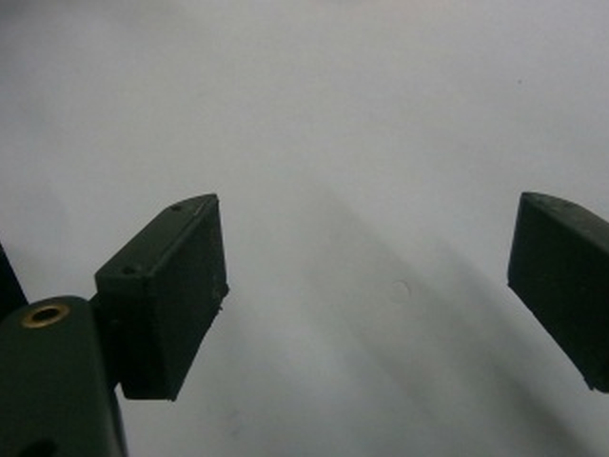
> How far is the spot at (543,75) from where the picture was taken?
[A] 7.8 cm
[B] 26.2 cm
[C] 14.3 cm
[C] 14.3 cm
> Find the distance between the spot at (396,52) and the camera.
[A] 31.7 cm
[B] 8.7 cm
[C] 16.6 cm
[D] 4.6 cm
[C] 16.6 cm
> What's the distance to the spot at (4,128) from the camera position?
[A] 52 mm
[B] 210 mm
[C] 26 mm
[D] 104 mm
[B] 210 mm
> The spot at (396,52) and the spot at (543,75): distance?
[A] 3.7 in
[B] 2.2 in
[B] 2.2 in
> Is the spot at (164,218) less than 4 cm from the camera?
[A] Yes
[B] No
[B] No
